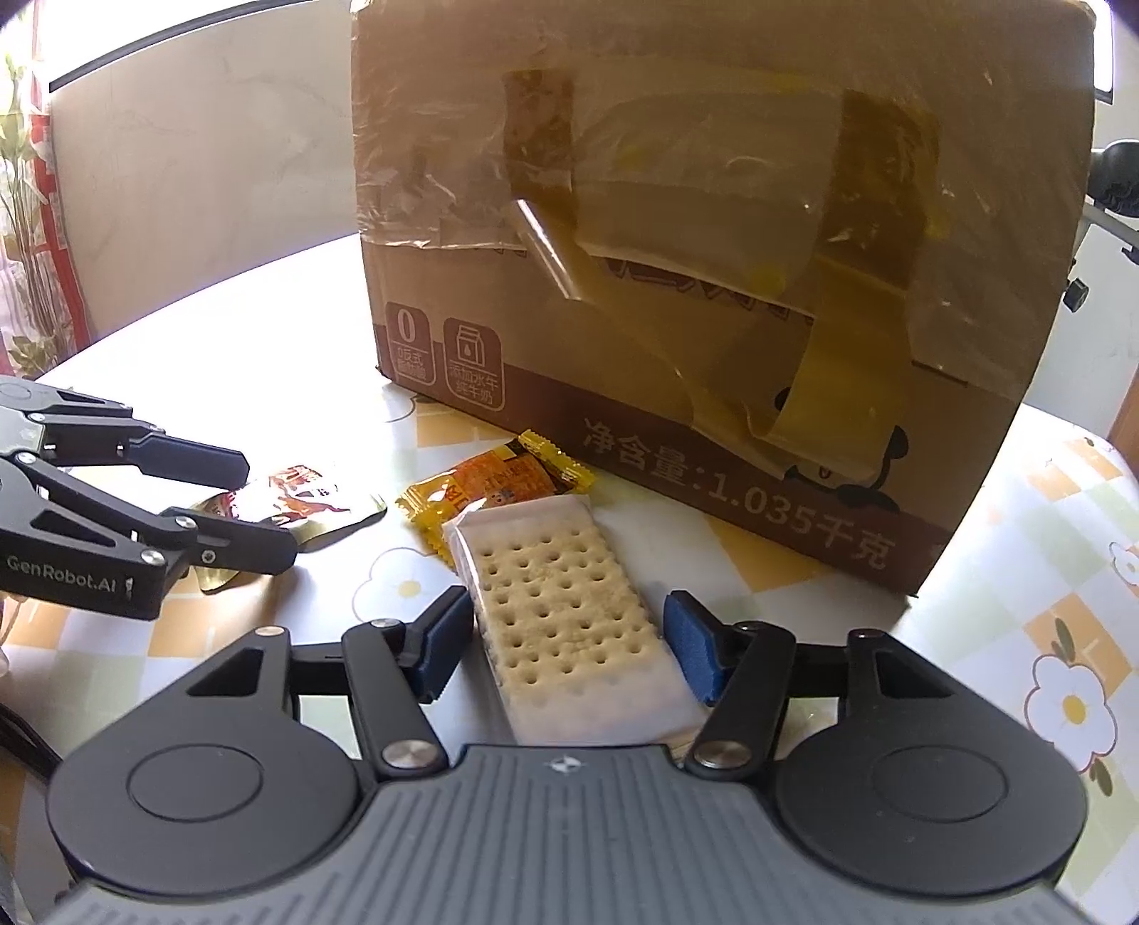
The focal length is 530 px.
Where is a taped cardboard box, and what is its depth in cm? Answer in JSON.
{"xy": [757, 255], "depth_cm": 13.8}
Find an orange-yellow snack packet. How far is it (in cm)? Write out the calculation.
Pixel: (527, 467)
Edge pixels: (421, 531), (562, 452)
Size in the image = √((562 − 421)² + (531 − 452)²) = 162 px
True size ≈ 6.5 cm
Distance from the camera = focal length × true size ÷ size in the image = 530 × 6.5 ÷ 162 = 21.3 cm
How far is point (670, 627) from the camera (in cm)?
12.6
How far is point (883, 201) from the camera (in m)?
0.109
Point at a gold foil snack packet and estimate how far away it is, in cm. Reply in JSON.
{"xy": [298, 499], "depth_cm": 20.6}
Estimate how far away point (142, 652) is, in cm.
14.0
